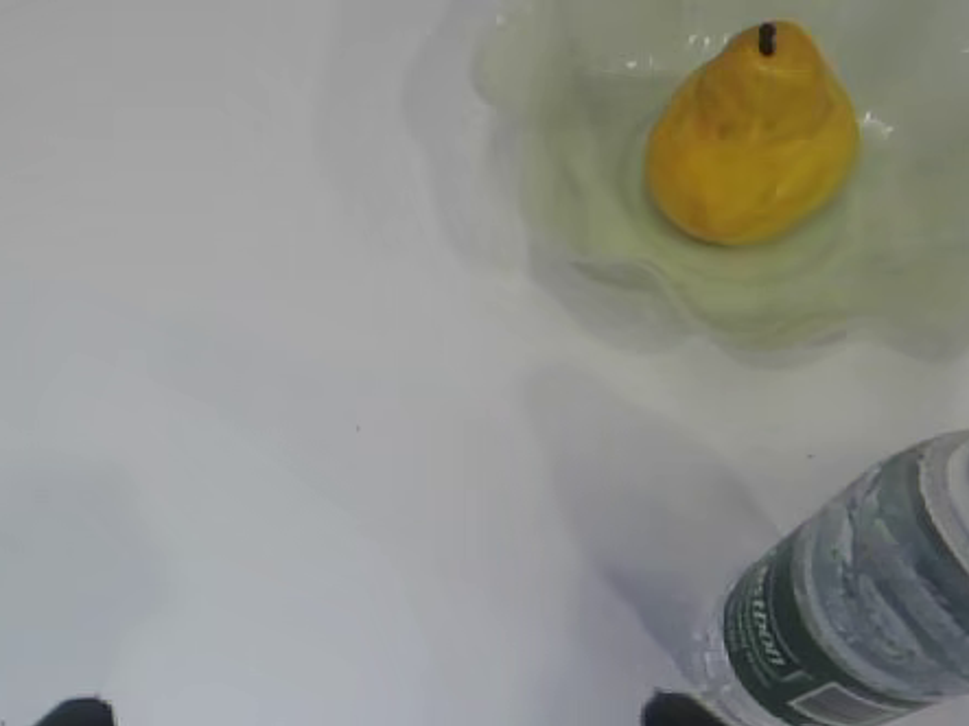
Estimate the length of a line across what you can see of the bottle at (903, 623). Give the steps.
True size ≈ 5.9 cm
Edge pixels: (853, 481), (932, 703)
Size in the image = √((932 - 853)² + (703 - 481)²) = 236 px
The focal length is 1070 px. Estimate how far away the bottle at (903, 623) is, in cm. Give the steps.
Distance from the camera = focal length × true size / size in the image = 1070 × 5.9 / 236 = 26.8 cm
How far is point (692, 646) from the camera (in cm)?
36.6
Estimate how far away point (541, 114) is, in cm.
42.4
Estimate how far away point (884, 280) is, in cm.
41.6
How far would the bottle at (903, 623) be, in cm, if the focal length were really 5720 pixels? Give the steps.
Distance from the camera = focal length × true size / size in the image = 5720 × 5.9 / 236 = 143.0 cm
